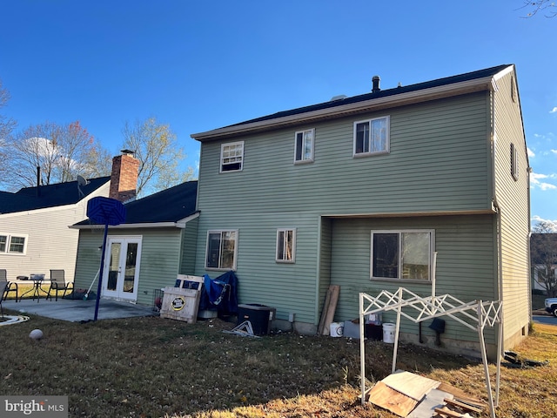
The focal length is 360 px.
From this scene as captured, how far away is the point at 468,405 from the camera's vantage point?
4.82m

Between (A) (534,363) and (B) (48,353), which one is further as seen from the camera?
(A) (534,363)

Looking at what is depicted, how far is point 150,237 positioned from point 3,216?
11234mm

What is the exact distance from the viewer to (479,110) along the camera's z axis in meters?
7.76

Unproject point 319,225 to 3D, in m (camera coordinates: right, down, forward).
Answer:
(1.10, 0.43, 9.48)

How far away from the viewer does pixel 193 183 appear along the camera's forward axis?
16.5 meters

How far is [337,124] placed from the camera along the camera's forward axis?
971 cm

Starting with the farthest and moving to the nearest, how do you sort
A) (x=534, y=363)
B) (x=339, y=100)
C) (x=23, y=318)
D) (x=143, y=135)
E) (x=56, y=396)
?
(x=143, y=135) → (x=339, y=100) → (x=23, y=318) → (x=534, y=363) → (x=56, y=396)

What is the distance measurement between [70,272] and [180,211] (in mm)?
13320

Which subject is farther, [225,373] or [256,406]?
[225,373]

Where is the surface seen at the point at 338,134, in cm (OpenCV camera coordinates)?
(164, -201, 963)

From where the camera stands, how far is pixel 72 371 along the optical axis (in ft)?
17.7

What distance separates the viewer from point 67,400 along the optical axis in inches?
170

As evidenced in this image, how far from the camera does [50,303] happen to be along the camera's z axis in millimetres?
11883

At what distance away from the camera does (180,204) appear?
13586mm

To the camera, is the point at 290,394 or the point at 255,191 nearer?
the point at 290,394

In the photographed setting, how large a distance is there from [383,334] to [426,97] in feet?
18.5

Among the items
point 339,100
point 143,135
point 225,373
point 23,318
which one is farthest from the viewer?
point 143,135

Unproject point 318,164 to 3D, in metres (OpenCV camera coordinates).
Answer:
(1.09, -1.24, 9.85)

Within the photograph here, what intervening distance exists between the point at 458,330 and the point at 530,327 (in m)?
6.69

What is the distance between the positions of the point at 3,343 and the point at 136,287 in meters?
5.67

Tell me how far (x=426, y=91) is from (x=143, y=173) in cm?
2634

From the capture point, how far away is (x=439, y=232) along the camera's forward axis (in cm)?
832
